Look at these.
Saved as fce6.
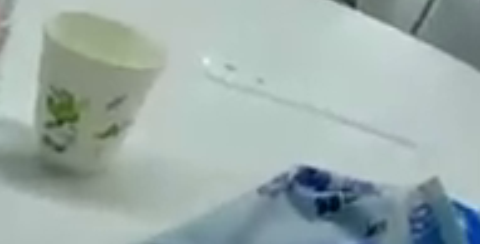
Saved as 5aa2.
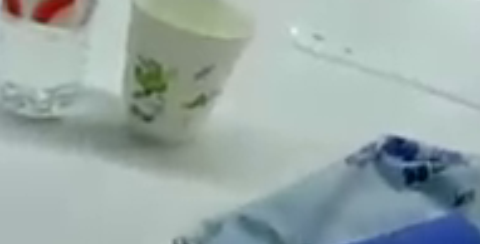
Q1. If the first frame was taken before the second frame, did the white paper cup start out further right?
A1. No

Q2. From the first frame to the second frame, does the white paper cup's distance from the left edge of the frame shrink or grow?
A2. Grow

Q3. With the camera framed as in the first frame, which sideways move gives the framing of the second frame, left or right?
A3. Left

